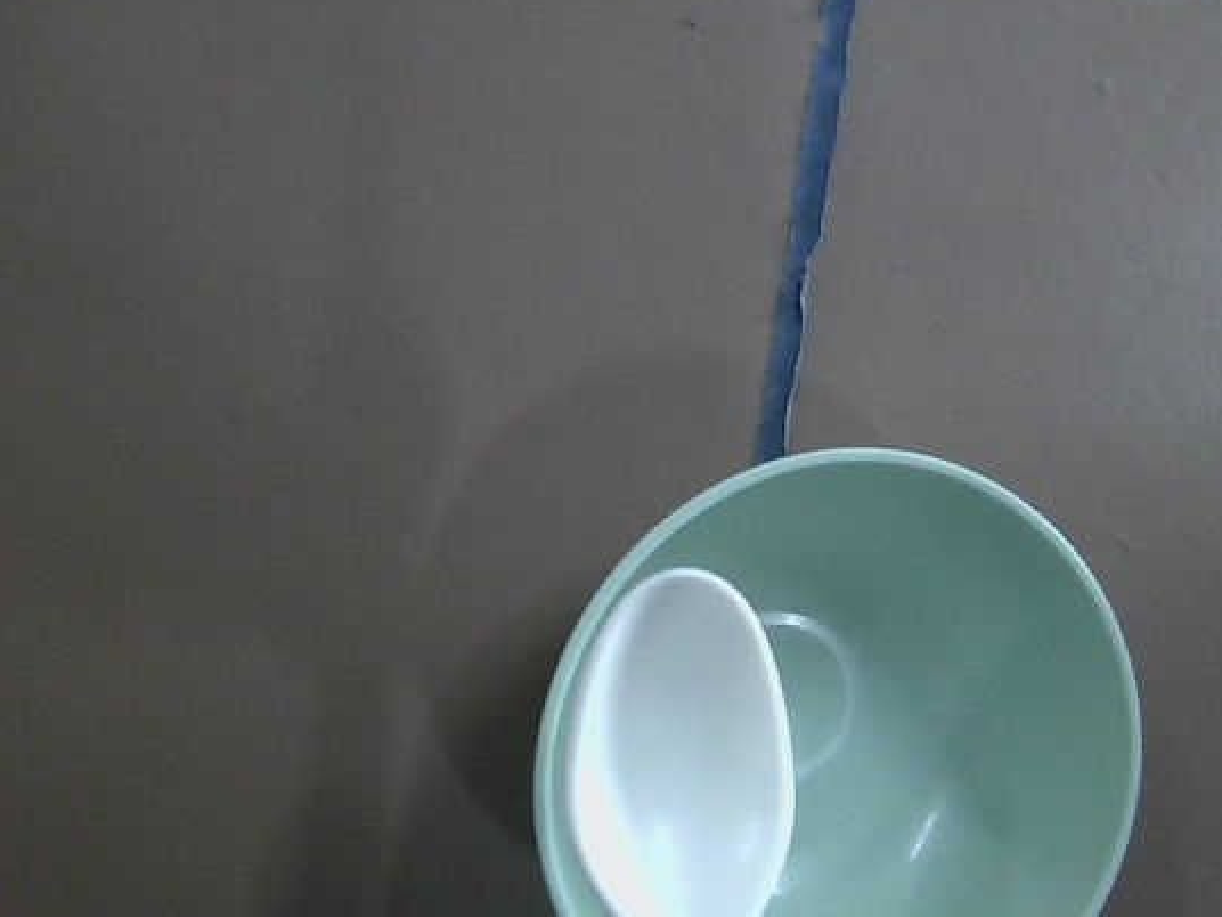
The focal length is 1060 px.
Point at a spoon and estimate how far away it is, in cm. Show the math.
Location: (680, 767)
Endpoints: (571, 815), (792, 815)
Size in the image = 792 - 571 = 221 px
Actual size ~ 3.4 cm
Depth = focal length * actual size / size in the image = 1060 * 3.4 / 221 = 16.3 cm
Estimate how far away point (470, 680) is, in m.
0.267
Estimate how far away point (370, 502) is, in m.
0.261
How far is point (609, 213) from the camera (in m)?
0.269
